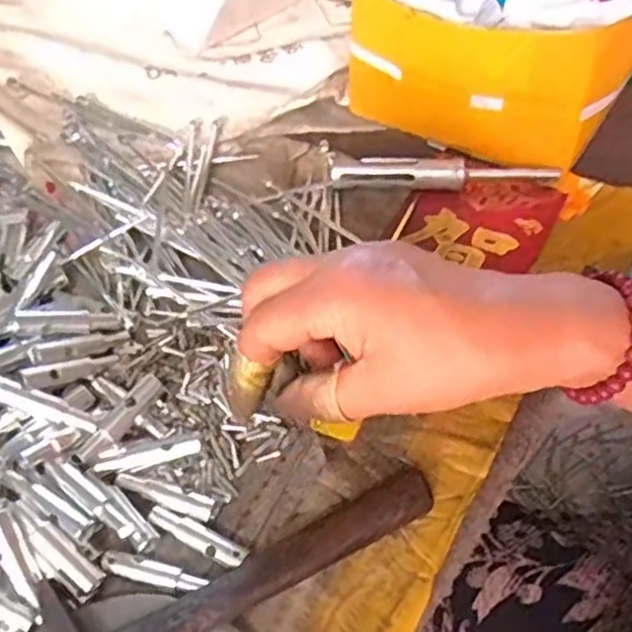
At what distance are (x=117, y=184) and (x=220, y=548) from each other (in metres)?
0.232

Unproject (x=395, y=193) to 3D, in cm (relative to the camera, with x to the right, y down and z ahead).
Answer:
(5.0, -7.6, 45.2)

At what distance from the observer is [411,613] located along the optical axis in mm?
304

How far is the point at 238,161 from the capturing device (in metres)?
0.464

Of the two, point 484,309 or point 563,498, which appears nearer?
point 484,309

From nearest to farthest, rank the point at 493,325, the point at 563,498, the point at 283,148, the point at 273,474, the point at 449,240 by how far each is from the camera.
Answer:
the point at 493,325 < the point at 273,474 < the point at 449,240 < the point at 283,148 < the point at 563,498

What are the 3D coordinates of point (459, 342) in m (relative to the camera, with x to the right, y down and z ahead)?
(0.059, 0.011, 0.290)

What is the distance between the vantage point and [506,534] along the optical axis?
0.463 metres

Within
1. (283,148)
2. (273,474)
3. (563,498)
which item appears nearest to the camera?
(273,474)

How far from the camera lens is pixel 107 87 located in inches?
19.67

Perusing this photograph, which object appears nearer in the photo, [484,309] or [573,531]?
[484,309]

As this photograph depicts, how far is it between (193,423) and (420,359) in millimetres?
122

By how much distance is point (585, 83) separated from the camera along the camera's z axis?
0.395 metres

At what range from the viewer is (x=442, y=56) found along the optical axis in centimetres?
40.9

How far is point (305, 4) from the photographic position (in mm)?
564

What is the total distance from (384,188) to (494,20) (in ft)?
0.363

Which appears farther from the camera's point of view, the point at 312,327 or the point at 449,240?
the point at 449,240

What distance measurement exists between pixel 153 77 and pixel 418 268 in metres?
0.291

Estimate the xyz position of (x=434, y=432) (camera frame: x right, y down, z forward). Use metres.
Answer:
(0.060, 0.058, 0.351)

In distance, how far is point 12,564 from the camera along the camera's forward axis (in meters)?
0.300

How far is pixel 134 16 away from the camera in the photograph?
553mm

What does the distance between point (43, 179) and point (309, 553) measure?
0.933 feet

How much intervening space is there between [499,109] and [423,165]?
0.176ft
